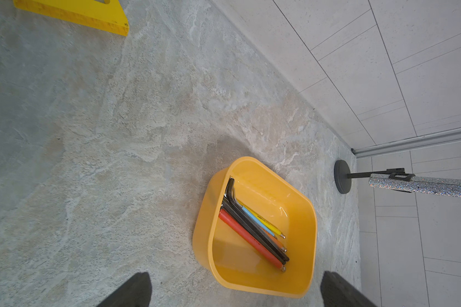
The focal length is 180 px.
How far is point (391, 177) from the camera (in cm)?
50.8
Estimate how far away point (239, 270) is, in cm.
30.2
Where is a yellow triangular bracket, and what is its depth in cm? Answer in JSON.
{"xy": [91, 13], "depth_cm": 19.9}
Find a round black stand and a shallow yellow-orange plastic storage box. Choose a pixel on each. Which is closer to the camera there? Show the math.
Round black stand: at (341, 171), depth ≈ 62.3 cm
Shallow yellow-orange plastic storage box: at (242, 270), depth ≈ 30.6 cm
Depths: 30.6 < 62.3
Closer: shallow yellow-orange plastic storage box
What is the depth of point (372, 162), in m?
0.757
